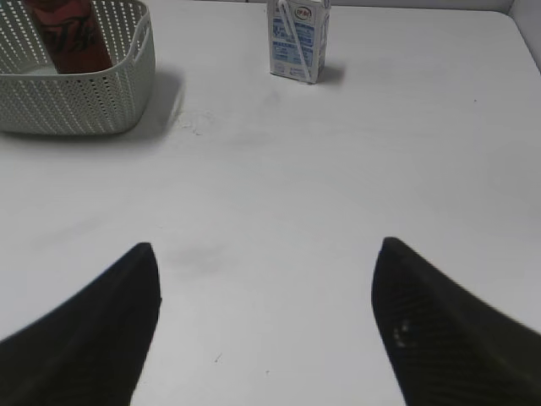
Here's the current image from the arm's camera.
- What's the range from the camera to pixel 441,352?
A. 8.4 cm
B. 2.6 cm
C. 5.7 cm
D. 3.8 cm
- A
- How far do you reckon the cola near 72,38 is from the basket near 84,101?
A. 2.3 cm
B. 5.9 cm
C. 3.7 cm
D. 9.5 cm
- B
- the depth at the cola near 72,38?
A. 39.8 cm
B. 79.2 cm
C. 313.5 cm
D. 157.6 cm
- A
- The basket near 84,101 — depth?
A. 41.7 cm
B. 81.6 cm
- A
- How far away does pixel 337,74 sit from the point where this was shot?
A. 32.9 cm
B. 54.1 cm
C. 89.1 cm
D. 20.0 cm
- B
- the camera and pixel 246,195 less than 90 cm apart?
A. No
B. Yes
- B
